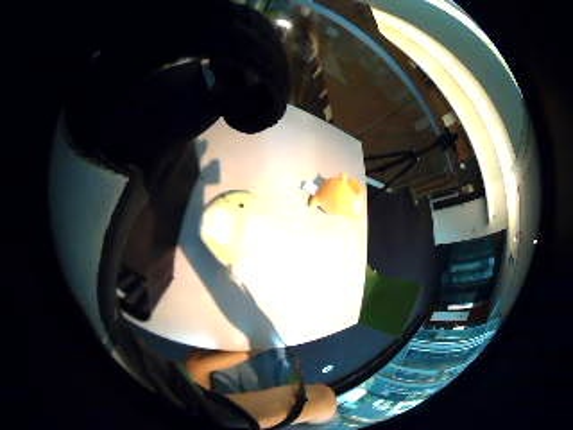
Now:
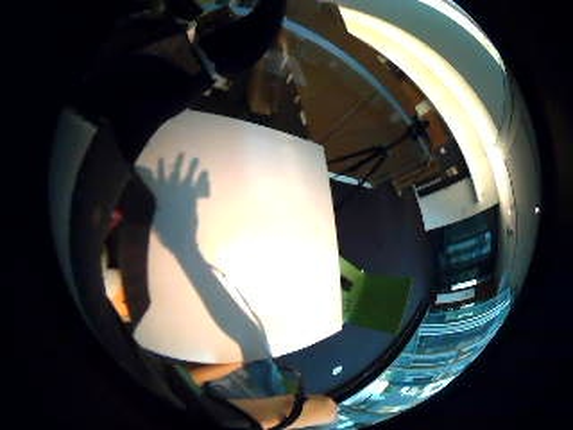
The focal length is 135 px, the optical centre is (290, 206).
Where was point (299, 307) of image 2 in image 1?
[327, 295]
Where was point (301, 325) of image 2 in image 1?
[325, 313]
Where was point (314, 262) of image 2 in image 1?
[345, 252]
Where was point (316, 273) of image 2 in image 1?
[345, 263]
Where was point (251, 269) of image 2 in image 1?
[290, 251]
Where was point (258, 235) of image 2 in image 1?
[300, 218]
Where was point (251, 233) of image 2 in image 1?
[294, 215]
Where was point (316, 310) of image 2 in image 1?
[340, 300]
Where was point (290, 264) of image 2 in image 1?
[326, 251]
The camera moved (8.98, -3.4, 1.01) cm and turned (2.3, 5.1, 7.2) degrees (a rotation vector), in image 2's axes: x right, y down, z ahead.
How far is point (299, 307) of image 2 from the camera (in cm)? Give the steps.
Same point in image 1: (327, 295)
Lens distortion: too large to triangulate
Depth ≈ 35.9 cm
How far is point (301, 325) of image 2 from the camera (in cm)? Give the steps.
Same point in image 1: (325, 313)
Lens distortion: too large to triangulate
Depth ≈ 34.1 cm
